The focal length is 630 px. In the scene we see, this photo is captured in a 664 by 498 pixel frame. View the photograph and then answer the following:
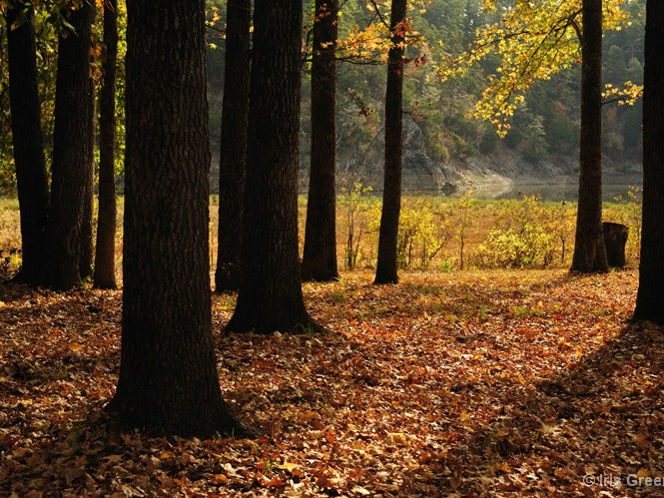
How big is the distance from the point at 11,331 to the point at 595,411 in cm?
688

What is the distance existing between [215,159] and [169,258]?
76.4 meters

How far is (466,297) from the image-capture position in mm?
11655

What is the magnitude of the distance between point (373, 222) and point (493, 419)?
14.2 m

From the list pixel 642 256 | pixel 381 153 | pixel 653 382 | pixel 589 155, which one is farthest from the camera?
pixel 381 153

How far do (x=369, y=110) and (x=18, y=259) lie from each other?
10282 millimetres

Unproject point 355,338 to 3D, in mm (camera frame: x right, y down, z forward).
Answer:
(315, 1180, 8222)

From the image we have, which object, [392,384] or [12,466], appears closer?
[12,466]

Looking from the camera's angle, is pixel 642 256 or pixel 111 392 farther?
pixel 642 256

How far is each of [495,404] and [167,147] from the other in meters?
4.00

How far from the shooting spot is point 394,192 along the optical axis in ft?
42.5

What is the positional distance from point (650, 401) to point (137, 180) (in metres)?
5.12

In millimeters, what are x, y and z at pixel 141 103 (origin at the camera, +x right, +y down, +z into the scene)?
(-1407, -1076, 4645)

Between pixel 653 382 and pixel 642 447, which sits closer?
pixel 642 447

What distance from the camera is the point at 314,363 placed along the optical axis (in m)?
7.08

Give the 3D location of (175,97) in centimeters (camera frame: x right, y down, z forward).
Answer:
(-115, -112, 463)

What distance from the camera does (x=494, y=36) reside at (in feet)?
55.8

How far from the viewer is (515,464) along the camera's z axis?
4883 mm

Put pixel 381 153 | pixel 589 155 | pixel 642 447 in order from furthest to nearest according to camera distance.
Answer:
pixel 381 153 → pixel 589 155 → pixel 642 447

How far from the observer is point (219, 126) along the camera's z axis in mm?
76115

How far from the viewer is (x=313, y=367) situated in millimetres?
6958

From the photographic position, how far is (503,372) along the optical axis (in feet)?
23.6

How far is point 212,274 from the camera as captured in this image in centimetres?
1535
